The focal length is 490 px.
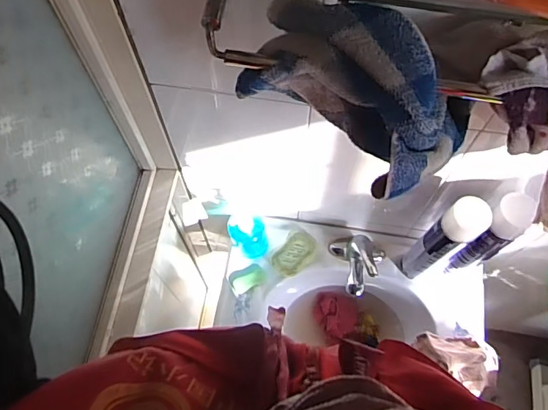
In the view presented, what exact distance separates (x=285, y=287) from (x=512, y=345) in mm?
1052

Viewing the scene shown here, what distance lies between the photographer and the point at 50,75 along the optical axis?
0.573 m

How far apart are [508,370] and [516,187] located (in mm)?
1088

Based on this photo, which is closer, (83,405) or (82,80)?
(83,405)

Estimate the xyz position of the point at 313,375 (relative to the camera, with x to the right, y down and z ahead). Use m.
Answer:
(0.027, 0.117, 0.333)

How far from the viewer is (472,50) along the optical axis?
50.4 centimetres

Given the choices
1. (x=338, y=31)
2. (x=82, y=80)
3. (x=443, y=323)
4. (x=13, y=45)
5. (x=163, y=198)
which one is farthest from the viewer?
(x=443, y=323)

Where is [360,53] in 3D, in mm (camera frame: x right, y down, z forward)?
(76, -132, 426)

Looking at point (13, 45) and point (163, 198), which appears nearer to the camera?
point (13, 45)

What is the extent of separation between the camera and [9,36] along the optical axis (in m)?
0.496

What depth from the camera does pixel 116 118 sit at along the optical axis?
0.770m

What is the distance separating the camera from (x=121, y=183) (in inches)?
34.03

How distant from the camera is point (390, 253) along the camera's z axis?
1.105m

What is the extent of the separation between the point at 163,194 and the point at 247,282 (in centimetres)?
27.8

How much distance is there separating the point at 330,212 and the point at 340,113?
1.941 ft

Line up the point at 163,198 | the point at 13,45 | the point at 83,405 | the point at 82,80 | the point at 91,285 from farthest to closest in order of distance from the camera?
the point at 163,198 > the point at 91,285 > the point at 82,80 > the point at 13,45 > the point at 83,405

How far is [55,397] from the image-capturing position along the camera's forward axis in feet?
0.742

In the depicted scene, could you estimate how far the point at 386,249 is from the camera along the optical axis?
44.16 inches

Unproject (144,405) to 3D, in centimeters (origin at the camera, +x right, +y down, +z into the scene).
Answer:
(-6.6, 10.3, 24.9)

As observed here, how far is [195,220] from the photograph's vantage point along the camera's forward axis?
1195mm

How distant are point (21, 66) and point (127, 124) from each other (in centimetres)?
27.3

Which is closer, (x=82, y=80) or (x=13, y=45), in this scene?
(x=13, y=45)

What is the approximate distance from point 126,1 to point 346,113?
0.307m
